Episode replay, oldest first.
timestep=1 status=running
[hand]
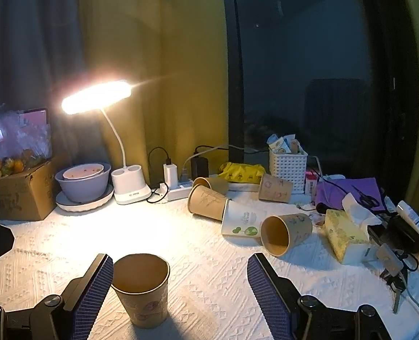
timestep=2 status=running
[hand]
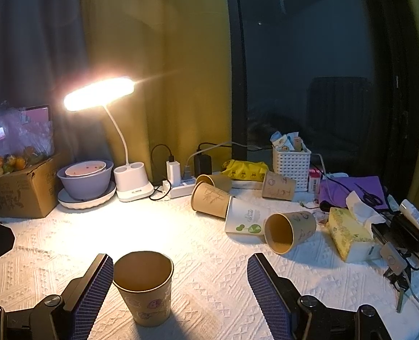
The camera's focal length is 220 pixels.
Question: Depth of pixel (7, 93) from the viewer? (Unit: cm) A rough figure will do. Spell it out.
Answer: Forty-eight centimetres.

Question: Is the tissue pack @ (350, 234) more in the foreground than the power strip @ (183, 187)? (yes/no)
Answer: Yes.

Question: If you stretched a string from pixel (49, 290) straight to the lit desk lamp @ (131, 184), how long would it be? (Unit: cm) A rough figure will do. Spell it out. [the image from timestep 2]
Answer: Thirty-eight centimetres.

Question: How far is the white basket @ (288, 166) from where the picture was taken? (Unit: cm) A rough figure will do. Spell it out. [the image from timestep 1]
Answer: Fifty-eight centimetres.

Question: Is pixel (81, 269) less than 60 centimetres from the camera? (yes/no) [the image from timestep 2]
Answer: Yes.

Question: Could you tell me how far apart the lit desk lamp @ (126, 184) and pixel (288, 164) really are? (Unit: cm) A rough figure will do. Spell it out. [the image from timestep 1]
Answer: Forty-five centimetres.

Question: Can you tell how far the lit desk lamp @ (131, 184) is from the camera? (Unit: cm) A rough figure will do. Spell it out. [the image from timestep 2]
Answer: Sixty centimetres.

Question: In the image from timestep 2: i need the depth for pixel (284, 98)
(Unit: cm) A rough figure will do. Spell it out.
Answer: Seventy-three centimetres.

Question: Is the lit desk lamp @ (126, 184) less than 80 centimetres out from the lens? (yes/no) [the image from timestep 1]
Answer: Yes.

